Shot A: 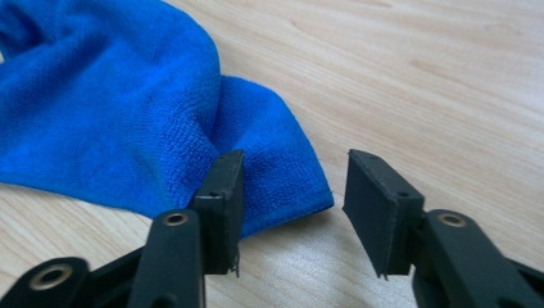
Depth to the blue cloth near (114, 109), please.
164 millimetres
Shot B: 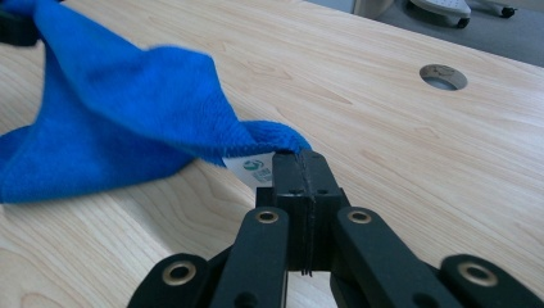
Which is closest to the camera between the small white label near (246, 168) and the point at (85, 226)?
The small white label near (246, 168)
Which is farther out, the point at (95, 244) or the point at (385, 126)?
The point at (385, 126)
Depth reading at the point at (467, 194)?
212 millimetres
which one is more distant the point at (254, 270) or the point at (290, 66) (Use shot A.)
The point at (290, 66)
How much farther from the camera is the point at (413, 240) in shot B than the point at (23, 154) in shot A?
37 millimetres
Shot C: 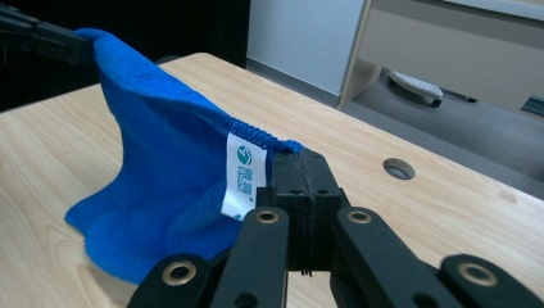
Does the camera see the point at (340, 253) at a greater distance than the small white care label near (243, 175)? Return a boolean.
False
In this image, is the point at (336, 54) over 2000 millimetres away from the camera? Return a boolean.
False
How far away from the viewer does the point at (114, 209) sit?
304 millimetres
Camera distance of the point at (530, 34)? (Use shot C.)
1058 millimetres
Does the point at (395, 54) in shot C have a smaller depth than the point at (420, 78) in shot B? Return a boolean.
False
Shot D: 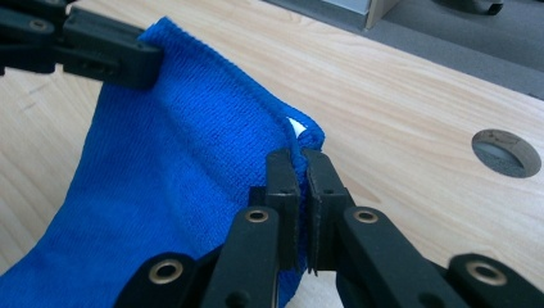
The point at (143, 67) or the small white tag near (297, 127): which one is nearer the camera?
The small white tag near (297, 127)
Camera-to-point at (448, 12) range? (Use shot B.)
1523 millimetres
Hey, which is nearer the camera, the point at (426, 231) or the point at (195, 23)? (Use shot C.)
The point at (426, 231)
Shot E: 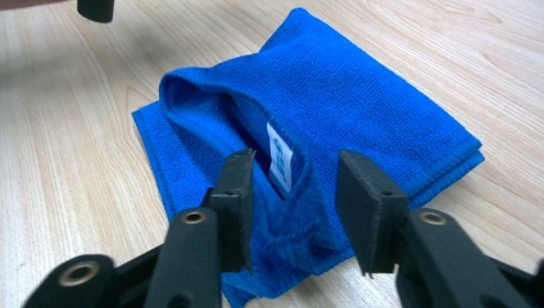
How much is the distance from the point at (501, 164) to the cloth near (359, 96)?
89 millimetres
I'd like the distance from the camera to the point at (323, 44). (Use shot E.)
172 millimetres
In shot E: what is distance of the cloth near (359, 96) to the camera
154 millimetres
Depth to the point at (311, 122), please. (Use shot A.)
157 millimetres
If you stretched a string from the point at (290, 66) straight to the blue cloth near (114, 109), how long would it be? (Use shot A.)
112 millimetres
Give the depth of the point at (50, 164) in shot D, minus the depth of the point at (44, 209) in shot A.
90 millimetres
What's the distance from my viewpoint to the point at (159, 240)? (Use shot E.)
147 millimetres
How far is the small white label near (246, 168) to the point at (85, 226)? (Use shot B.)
142 millimetres
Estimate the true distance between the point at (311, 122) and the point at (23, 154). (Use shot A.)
160 millimetres
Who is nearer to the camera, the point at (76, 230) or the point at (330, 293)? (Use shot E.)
The point at (330, 293)
